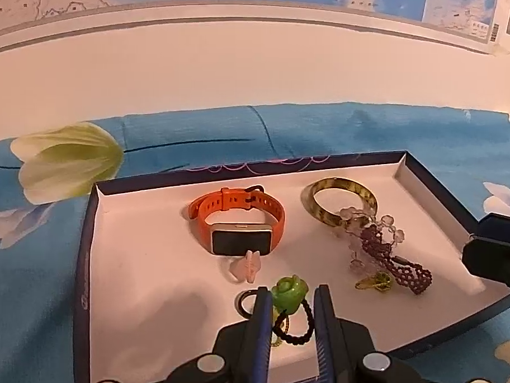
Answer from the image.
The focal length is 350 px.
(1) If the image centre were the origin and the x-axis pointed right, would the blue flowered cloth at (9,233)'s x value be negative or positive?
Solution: negative
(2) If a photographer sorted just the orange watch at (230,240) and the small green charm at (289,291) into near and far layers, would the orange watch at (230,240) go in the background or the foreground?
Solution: the background
